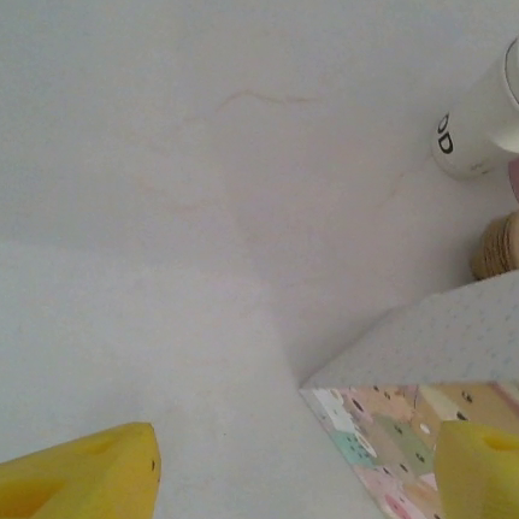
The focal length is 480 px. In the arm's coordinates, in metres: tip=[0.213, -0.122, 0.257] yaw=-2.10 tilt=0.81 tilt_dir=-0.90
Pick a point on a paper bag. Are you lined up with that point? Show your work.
Paper bag: pixel (506, 330)
Going straight down, the gripper lands at: (166, 421)
Error right in the image ≈ 0.114 m
Error up in the image ≈ 0.037 m
Image right, in the arm's axes = (cos(yaw), sin(yaw)) = (cos(-2.10), sin(-2.10)) = (-0.505, -0.863)
Image up, in the arm's axes = (-sin(yaw), cos(yaw)) = (0.863, -0.505)
Move = error right × image right + error up × image up = 0.114 × (-0.505, -0.863) + 0.037 × (0.863, -0.505) = (-0.026, -0.117) m
Target = tip + move = (0.213, -0.122) + (-0.026, -0.117) = (0.187, -0.239) m
Distance to move = √((-0.026)² + (-0.117)²) = 0.120 m
Lined up (within 0.02 m)? 0.120 ≥ 0.02, so no
